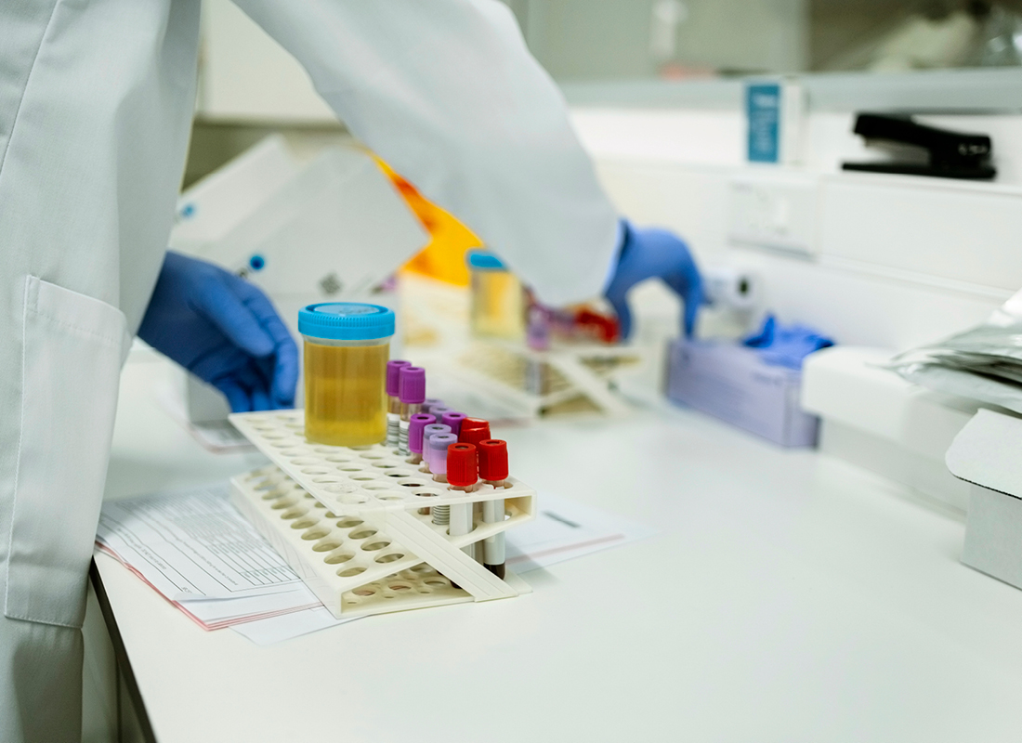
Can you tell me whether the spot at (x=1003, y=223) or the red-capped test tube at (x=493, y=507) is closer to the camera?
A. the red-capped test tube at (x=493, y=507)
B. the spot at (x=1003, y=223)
A
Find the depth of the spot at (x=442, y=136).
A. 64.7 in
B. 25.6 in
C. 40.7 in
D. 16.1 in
C
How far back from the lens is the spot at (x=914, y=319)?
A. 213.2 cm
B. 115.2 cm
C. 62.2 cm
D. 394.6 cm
B
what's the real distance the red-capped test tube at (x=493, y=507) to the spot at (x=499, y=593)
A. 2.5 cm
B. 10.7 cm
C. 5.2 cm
C
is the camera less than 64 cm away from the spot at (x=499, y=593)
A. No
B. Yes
A
